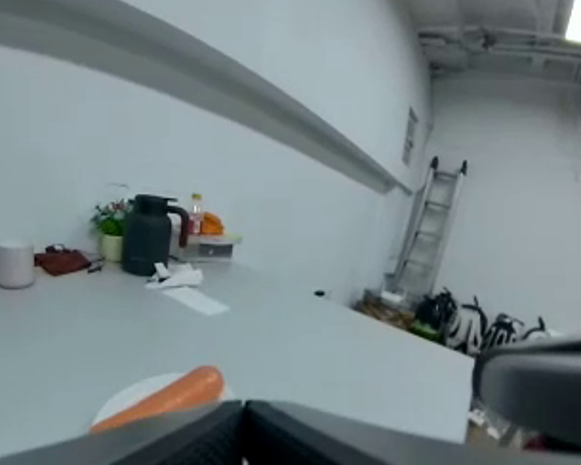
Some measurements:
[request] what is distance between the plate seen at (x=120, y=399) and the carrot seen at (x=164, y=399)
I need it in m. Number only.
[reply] 0.061
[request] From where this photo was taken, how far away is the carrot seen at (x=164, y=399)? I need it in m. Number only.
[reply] 0.238
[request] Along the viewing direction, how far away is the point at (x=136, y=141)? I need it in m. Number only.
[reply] 0.816
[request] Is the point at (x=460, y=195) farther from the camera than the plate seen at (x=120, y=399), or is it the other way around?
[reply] point at (x=460, y=195)
